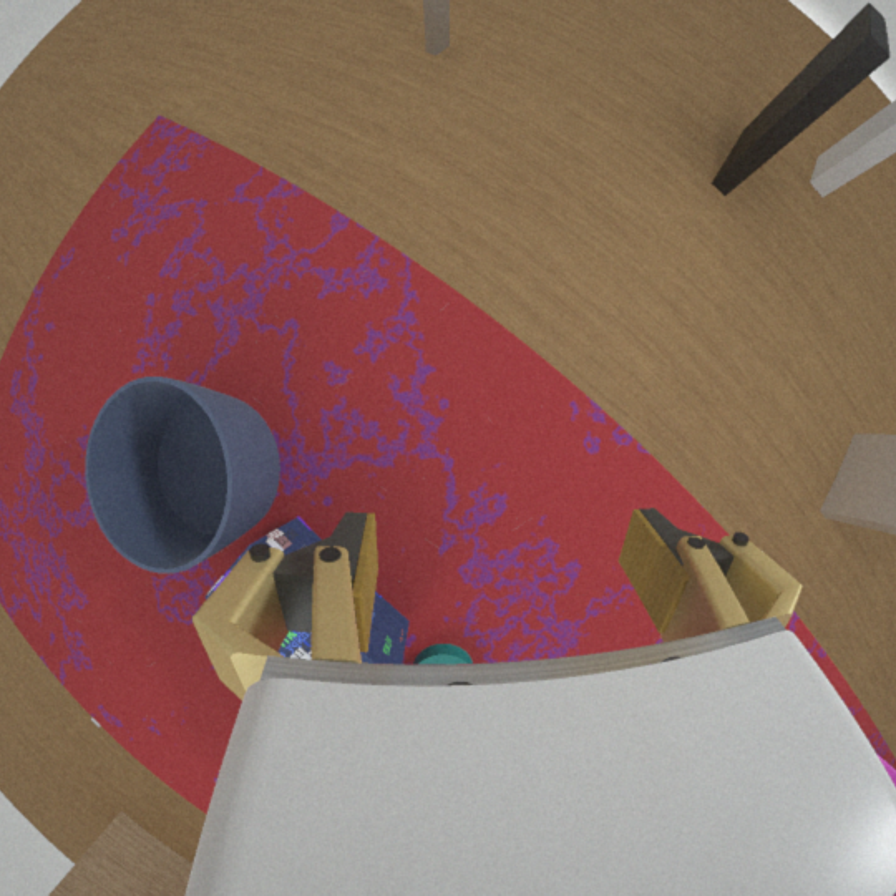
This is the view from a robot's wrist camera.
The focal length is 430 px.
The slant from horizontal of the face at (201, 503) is 0°.
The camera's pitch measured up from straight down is 2°.
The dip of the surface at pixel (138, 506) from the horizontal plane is 87°.
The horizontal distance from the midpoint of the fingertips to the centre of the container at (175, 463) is 20 cm.
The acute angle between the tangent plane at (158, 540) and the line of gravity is 3°.
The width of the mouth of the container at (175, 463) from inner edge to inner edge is 12 cm.
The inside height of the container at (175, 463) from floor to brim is 8 cm.
